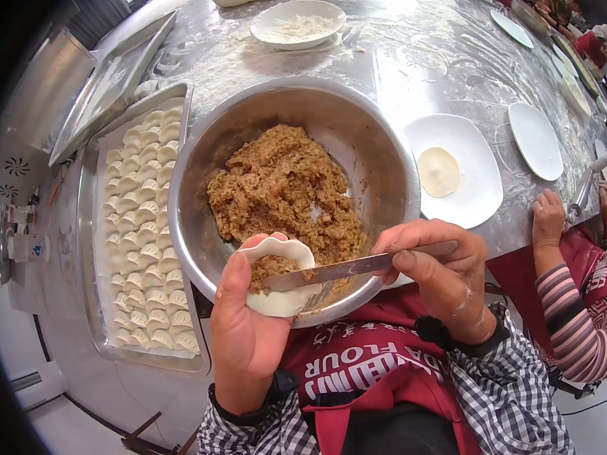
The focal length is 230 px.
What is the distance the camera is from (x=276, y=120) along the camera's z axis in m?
0.307

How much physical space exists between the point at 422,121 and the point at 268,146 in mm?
235

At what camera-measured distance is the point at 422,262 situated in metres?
0.141

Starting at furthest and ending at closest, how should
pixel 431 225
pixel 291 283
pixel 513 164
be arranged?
pixel 513 164 > pixel 291 283 > pixel 431 225

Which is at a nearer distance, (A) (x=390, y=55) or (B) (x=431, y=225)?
(B) (x=431, y=225)

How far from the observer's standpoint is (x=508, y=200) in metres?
0.279

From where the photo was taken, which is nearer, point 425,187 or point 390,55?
point 425,187

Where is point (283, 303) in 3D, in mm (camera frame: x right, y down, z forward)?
(-18, 65, 192)

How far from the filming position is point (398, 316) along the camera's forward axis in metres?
0.315

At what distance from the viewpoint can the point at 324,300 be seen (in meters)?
0.234

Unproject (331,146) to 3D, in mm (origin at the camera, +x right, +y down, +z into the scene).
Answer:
(37, -113, 309)

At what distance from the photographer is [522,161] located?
27.6cm

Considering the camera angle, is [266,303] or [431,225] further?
[266,303]

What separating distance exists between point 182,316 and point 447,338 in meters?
0.359

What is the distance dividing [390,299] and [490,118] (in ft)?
1.260

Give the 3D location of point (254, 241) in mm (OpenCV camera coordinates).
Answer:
(-37, 10, 173)

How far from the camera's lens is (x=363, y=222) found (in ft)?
0.961

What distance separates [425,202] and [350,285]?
0.525ft

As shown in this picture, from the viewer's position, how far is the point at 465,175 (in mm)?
283

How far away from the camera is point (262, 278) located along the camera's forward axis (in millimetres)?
183

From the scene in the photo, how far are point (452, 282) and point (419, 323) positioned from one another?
137 millimetres

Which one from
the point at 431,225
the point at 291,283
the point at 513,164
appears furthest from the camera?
the point at 513,164

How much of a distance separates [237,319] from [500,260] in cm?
70.4
